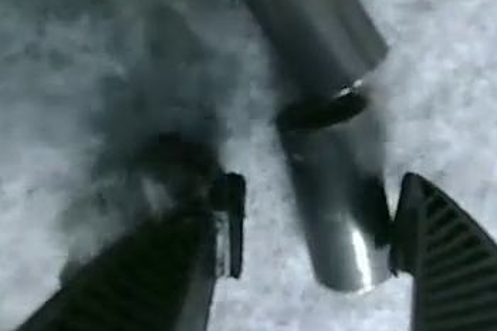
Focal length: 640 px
[request] Planning a pinch grasp on the dark sleeve located at <332, 209>: how wide is it?
[reply] around 17 mm
[request] Please, the length of the dark sleeve located at <332, 209>?
[reply] around 38 mm
[request] depth of the dark sleeve located at <332, 209>
[reply] around 120 mm
